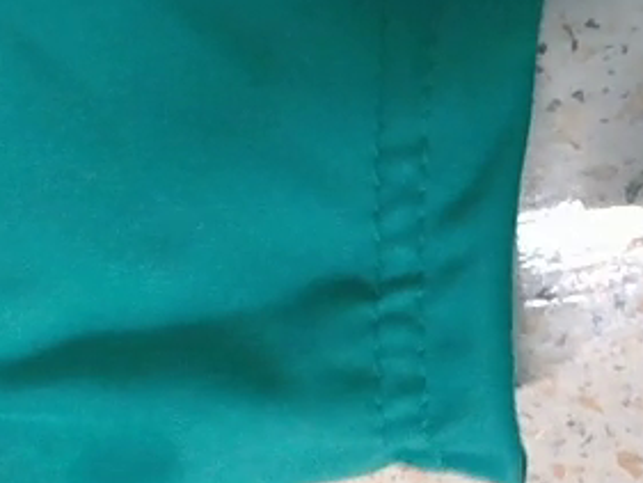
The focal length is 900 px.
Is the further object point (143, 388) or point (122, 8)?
point (143, 388)

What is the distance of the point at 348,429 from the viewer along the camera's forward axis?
0.144 meters

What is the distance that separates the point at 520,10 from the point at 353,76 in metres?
0.023

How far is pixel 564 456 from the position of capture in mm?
141

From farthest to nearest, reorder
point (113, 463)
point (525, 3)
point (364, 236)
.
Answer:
point (113, 463), point (364, 236), point (525, 3)

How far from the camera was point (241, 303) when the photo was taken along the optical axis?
5.45 inches

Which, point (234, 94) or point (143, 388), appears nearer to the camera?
point (234, 94)

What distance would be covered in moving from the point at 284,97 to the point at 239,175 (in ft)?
0.046

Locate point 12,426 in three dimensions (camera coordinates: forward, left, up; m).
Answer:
(0.159, 0.052, -0.032)

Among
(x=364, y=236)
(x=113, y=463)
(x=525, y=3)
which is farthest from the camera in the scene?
(x=113, y=463)

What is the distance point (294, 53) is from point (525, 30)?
30mm

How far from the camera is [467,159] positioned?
0.392 feet

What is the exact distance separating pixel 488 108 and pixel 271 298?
0.045 metres

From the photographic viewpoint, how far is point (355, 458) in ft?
0.485

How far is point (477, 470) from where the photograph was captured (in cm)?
14.3

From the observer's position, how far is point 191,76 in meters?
0.121

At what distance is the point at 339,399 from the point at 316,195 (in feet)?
0.114

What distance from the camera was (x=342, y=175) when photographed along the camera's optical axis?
125 mm

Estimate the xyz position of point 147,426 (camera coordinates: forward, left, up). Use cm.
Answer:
(15.2, 2.8, -3.1)

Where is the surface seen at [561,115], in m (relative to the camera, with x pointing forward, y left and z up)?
(0.114, -0.031, 0.016)

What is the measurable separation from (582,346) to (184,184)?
2.47 inches

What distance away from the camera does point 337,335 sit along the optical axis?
0.137 metres
